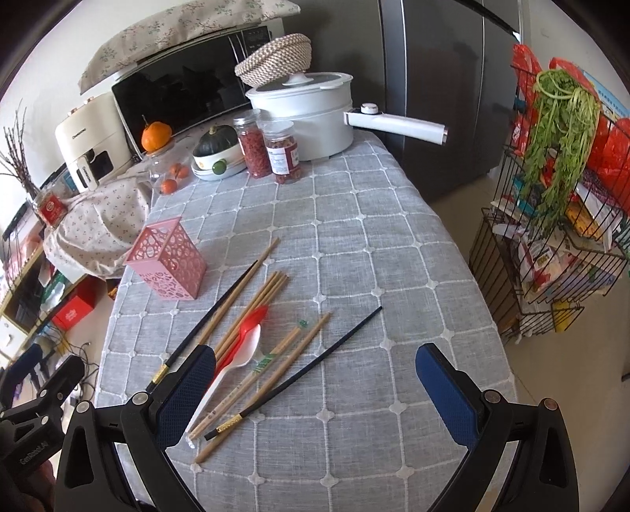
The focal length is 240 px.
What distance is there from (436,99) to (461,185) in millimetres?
506

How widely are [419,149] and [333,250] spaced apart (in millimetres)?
475

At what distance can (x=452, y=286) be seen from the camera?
0.275 meters

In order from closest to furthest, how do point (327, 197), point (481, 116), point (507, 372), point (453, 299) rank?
point (507, 372)
point (453, 299)
point (327, 197)
point (481, 116)

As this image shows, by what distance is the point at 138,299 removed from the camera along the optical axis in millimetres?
337

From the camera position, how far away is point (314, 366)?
246 mm

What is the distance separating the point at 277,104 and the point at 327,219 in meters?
0.249

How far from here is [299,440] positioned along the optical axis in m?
0.198

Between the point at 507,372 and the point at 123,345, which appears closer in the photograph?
the point at 507,372

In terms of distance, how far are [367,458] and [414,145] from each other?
26.80 inches

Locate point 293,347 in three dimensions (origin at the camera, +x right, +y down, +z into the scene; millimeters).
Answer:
(-25, 78, 263)

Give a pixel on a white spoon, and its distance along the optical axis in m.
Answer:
[236, 364], 0.247 m

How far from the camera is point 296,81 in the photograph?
385 mm

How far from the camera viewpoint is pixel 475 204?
0.792 m

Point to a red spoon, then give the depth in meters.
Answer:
(246, 330), 0.263 meters

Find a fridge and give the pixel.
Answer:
[441, 78]

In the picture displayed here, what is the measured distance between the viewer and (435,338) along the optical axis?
240mm

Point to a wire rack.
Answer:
[559, 220]

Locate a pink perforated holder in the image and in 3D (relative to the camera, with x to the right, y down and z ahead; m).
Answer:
(167, 264), at (-0.186, -0.015, 0.260)

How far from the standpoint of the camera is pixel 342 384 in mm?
230

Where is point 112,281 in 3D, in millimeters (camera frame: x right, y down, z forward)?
(-719, 13, 630)

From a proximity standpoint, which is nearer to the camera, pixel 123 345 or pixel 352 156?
pixel 123 345
